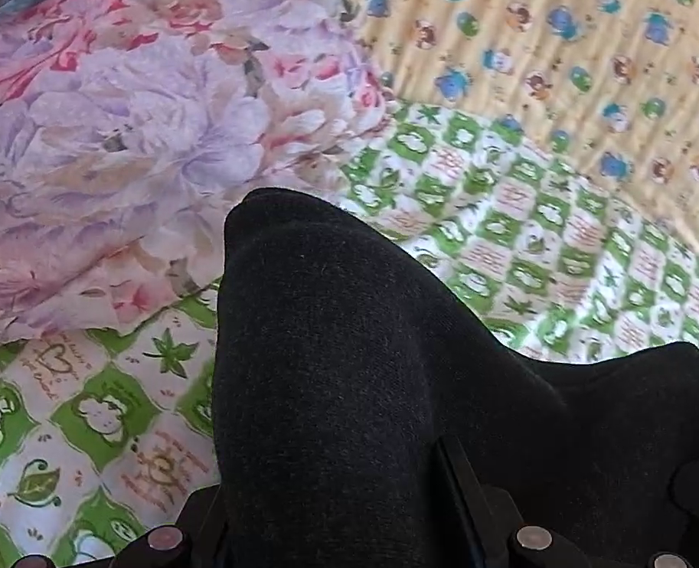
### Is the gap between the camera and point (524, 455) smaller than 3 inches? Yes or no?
No

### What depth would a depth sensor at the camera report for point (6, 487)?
Roughly 5.9 inches

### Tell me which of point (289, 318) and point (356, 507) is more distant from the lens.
Point (289, 318)

